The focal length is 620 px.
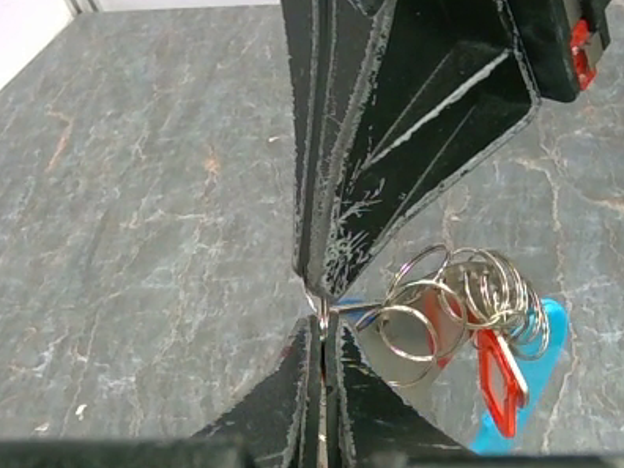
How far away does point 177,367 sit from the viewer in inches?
15.57

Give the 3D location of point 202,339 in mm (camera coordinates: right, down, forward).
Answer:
(-71, 69, 406)

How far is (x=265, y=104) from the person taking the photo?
0.575 metres

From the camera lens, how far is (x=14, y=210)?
55.3 centimetres

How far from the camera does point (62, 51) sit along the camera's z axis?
2.474 ft

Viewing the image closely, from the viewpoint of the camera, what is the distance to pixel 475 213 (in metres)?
0.425

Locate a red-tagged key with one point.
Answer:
(498, 372)

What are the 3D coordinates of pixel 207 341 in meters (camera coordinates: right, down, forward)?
(-0.068, 0.070, 0.404)

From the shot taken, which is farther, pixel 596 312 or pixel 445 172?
pixel 596 312

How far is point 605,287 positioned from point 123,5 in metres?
0.729

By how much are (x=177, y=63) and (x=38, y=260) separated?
0.272m

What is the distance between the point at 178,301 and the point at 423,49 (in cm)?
31.7

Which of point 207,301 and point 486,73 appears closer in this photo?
point 486,73

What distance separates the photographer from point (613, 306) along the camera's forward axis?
0.352 metres

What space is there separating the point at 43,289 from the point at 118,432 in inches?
6.10

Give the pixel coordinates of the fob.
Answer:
[530, 356]

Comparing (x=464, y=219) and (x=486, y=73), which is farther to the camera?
(x=464, y=219)

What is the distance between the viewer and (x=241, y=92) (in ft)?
1.965

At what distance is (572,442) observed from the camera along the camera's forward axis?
30.5 centimetres
